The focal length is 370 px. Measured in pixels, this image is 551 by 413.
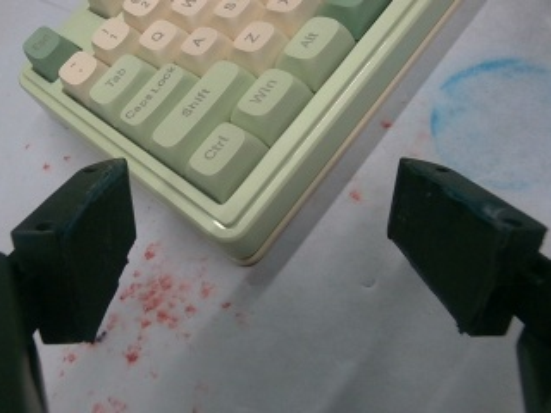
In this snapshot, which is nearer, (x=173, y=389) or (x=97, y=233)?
(x=97, y=233)

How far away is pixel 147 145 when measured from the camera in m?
0.126

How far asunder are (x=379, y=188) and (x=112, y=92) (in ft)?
0.330

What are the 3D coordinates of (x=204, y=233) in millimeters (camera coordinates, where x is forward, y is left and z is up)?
(113, 22, -8)

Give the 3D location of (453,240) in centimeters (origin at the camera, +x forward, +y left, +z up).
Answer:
(8.3, -3.8, -0.7)

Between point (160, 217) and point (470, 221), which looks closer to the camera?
point (470, 221)

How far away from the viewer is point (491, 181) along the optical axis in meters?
0.117

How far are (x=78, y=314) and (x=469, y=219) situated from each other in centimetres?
8.2

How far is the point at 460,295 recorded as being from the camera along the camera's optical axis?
8.2 cm

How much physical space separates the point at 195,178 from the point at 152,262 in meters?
0.042

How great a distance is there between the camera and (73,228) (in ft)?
0.229

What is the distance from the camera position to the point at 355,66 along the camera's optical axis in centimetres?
12.1

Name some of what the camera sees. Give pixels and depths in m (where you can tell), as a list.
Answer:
- Ctrl key [222,155]: 0.110 m
- blue ring stain [520,121]

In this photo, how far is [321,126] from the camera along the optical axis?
11.7 cm

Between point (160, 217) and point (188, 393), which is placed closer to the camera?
point (188, 393)

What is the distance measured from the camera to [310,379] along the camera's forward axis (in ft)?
0.346

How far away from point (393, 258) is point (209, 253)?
2.38 inches

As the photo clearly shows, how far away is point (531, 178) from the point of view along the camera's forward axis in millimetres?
114
